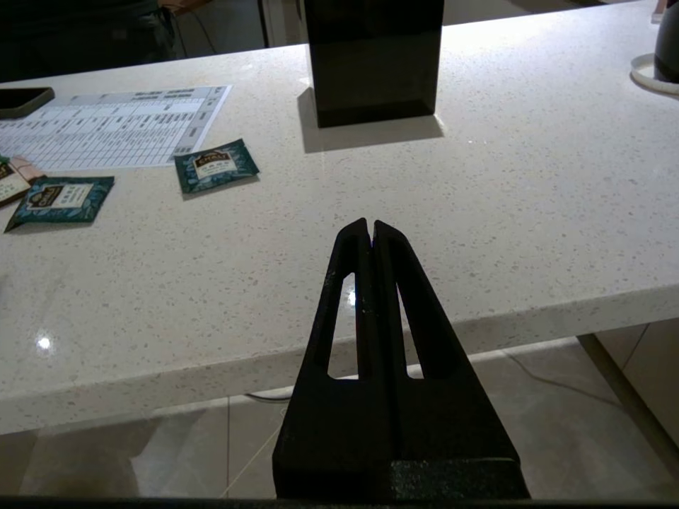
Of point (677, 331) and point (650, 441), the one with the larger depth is point (650, 441).
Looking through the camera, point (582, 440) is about 109.8 centimetres away.
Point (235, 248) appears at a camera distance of 37.5 centimetres.
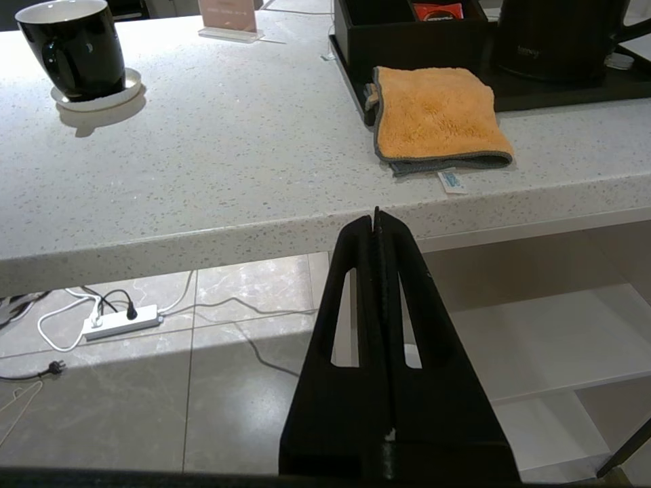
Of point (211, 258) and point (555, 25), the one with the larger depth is point (555, 25).
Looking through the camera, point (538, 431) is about 90.8 centimetres away.
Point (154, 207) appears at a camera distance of 35.7 centimetres.
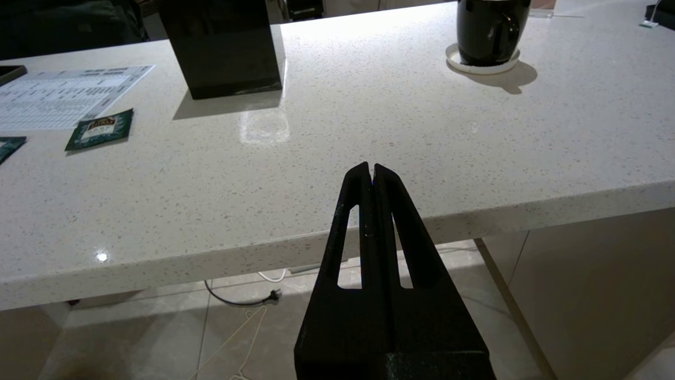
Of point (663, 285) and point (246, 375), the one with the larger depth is point (246, 375).
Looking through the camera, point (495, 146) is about 38.7 centimetres away.
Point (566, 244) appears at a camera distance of 79.2 centimetres.
